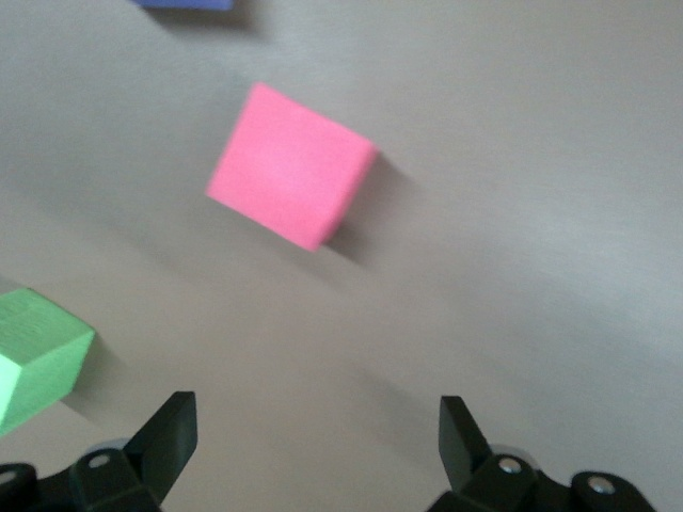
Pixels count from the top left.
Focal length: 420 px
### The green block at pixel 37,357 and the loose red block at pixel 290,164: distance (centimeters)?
20.4

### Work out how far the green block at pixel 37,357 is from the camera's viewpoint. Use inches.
10.0

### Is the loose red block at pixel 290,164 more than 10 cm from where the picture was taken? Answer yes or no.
Yes.

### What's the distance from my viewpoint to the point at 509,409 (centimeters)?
27.1

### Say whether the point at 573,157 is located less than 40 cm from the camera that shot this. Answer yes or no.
Yes.

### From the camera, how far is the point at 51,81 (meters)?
0.261

